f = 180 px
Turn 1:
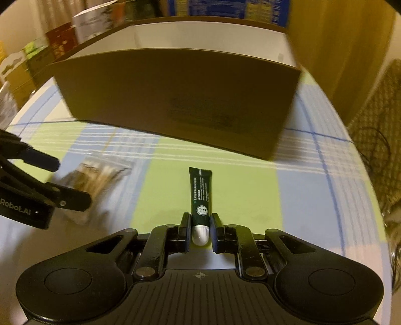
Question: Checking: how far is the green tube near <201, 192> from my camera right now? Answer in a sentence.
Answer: The green tube near <201, 192> is at a depth of 17.7 centimeters.

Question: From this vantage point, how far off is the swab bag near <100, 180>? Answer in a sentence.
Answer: From the viewpoint of this photo, the swab bag near <100, 180> is 17.9 centimeters away.

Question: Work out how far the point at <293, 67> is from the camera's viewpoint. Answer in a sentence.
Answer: From the lens, the point at <293, 67> is about 11.7 centimeters away.

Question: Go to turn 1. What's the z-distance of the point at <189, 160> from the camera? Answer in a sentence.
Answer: The scene depth at the point at <189, 160> is 21.5 centimeters.

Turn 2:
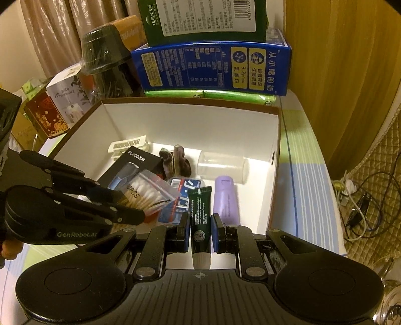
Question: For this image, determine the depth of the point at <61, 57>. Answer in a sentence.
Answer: From the look of it, the point at <61, 57> is 108.4 centimeters from the camera.

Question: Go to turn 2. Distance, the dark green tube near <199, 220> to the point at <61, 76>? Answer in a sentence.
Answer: The dark green tube near <199, 220> and the point at <61, 76> sit about 49.3 centimeters from each other.

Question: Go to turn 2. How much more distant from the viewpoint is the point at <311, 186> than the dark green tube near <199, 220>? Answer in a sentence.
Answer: The point at <311, 186> is farther from the camera than the dark green tube near <199, 220> by 14.3 centimeters.

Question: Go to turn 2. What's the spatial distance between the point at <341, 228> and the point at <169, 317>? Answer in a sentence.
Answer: The distance of the point at <341, 228> from the point at <169, 317> is about 30.2 centimeters.

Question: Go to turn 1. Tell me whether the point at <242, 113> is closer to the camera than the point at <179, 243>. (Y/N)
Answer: N

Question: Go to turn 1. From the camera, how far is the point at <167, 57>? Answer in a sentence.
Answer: In camera coordinates, the point at <167, 57> has a depth of 14.3 centimeters.

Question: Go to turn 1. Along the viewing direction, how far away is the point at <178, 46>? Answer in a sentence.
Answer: The scene depth at the point at <178, 46> is 34.2 centimeters.

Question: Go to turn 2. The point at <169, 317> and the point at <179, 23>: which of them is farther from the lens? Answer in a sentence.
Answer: Between the point at <179, 23> and the point at <169, 317>, the one that lies farther from the camera is the point at <179, 23>.

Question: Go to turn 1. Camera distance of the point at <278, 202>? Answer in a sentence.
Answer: Seen from the camera, the point at <278, 202> lies at a depth of 18.1 centimeters.

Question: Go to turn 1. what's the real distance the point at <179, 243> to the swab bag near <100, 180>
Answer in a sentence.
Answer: The estimated distance from the swab bag near <100, 180> to the point at <179, 243> is 13.3 centimeters.

